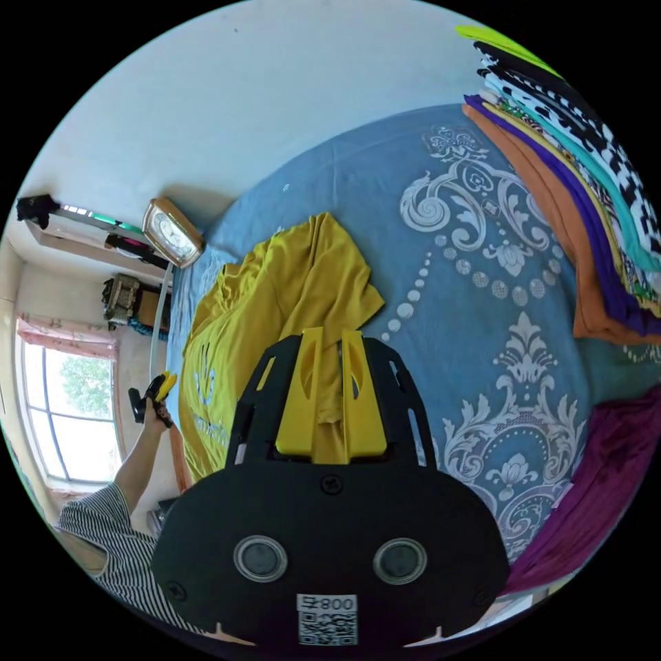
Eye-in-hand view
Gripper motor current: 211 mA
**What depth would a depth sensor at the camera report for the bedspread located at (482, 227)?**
About 23.4 centimeters from the camera.

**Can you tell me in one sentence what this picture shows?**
A black and yellow gripper is over a yellow garment on a blue patterned bed, with a stack of folded fabric and a person in a striped top nearby.

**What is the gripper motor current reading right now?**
211 mA

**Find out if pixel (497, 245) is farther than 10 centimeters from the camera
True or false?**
True

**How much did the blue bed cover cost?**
I can't tell its price from the photo.

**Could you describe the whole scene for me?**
This is a fisheye view of a room with a bed covered in blue fabric with white ornamental designs. A yellow garment lies under the gripper, with a pile of colorful folded fabric and a purple cloth on the right. On the left, a person in a striped top holds another black and yellow device near a bright window with pink curtains.

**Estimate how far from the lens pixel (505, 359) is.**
I'd estimate 20.6 centimeters.

